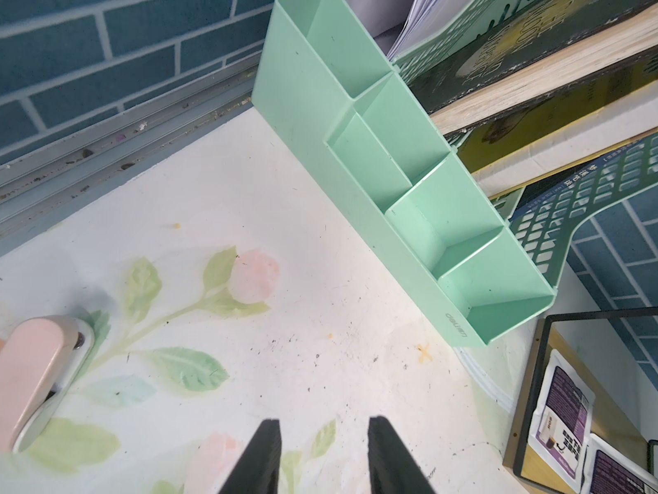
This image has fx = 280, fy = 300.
For the log: distance between point (446, 311) and point (256, 224)? Roughly is fine. Use a full sentence. Taking depth into account, point (446, 311) and point (256, 224) are 0.20m apart.
I need to know if point (417, 340) is closer than 0.1m to the camera. No.
Tell me how far into the scene point (199, 478) sits, measured from the camera. Roughly is fine. Use a full sentence. Relative to the camera, point (199, 478) sits at a depth of 0.18m.
Depth of point (446, 311) from the viewer? Roughly is fine. Use a full sentence. In this image, the depth of point (446, 311) is roughly 0.28m.
I'd like to know the distance between point (478, 109) and point (417, 340). Roughly is fine. Use a full sentence. distance from point (478, 109) to point (417, 340) is roughly 0.21m
Say the depth of point (399, 358). Roughly is fine. Use a full sentence. The range from the camera to point (399, 358) is 0.28m.
What's the 3D distance point (241, 125) to point (199, 478)? Roughly is fine. Use a full sentence. In the real scene, point (241, 125) and point (199, 478) are separated by 0.27m, point to point.
